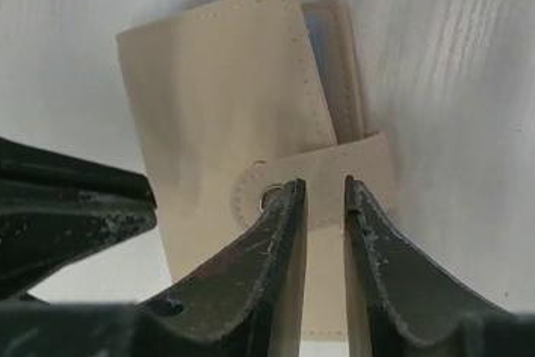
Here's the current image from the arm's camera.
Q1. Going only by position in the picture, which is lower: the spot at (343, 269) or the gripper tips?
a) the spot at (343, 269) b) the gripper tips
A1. a

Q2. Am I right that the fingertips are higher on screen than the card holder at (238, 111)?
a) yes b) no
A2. b

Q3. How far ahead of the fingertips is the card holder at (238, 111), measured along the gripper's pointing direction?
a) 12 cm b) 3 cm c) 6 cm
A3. b

